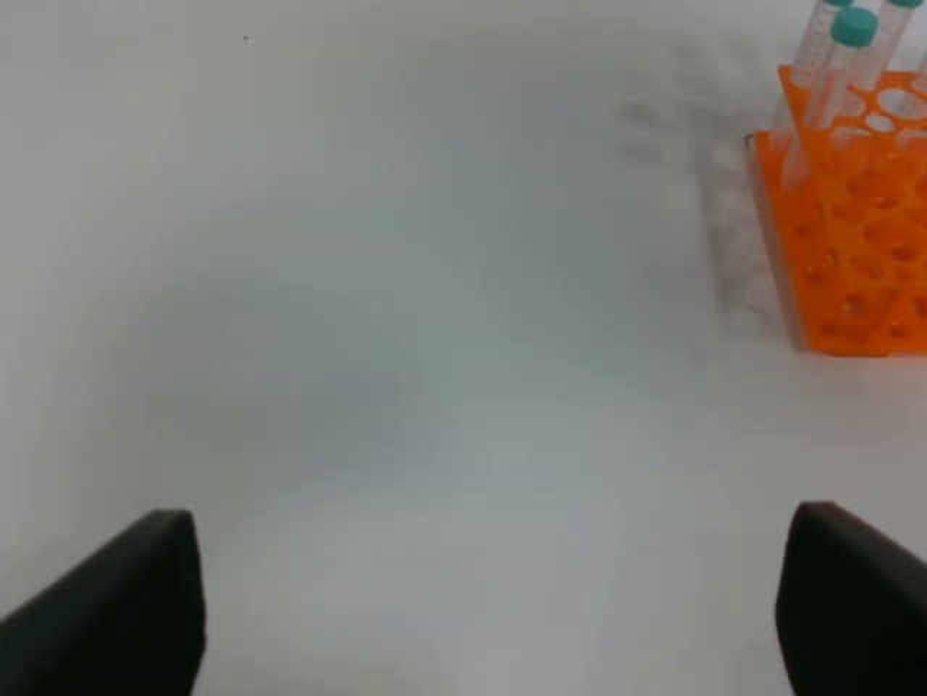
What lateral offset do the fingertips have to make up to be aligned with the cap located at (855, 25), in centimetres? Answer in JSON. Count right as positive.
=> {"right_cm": 20}
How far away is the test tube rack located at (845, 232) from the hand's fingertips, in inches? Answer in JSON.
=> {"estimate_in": 16}
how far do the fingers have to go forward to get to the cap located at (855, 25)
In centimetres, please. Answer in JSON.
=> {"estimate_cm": 40}
